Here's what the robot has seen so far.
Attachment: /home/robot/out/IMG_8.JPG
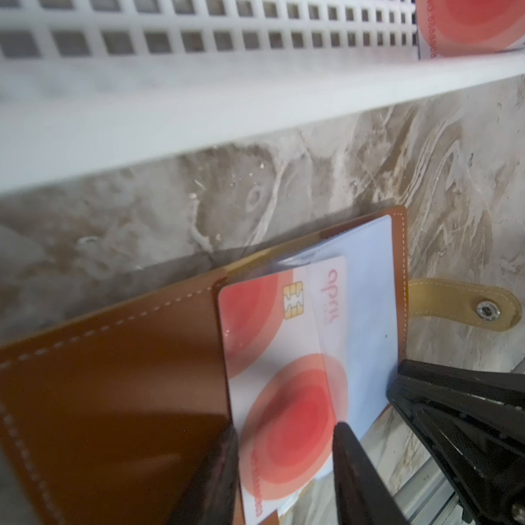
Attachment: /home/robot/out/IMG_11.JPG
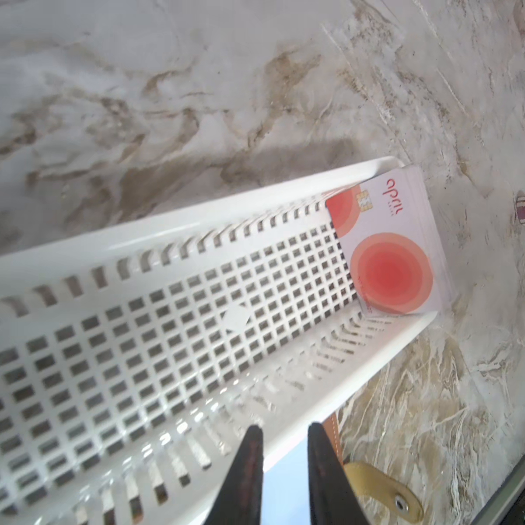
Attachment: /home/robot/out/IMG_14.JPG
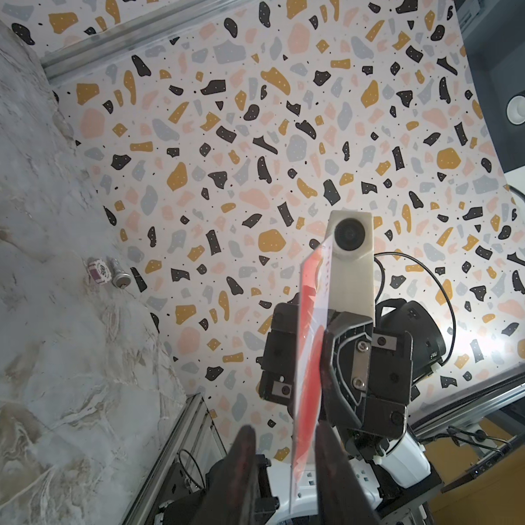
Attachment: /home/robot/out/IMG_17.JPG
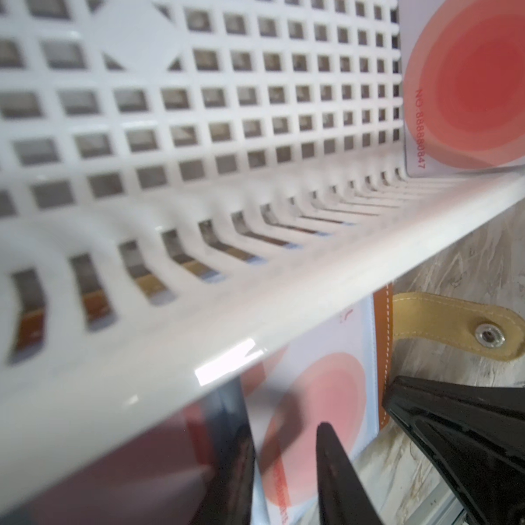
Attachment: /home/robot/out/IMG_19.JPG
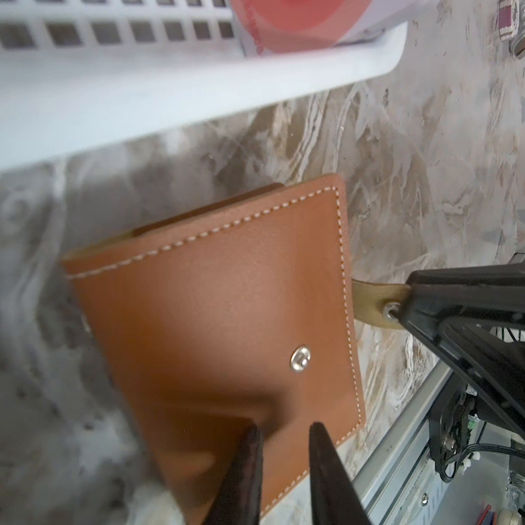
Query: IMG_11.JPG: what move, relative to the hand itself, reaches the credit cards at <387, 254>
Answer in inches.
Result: right by 2.7 inches, up by 0.5 inches and forward by 4.6 inches
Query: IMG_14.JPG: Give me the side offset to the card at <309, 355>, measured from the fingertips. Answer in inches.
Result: right by 0.4 inches
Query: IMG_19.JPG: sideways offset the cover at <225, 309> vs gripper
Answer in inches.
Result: left by 0.6 inches
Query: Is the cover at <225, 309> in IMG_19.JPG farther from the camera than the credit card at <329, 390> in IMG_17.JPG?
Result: no
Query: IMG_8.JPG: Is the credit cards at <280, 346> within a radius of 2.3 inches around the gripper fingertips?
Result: yes
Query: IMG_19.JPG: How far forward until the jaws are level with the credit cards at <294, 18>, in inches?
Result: about 1.9 inches
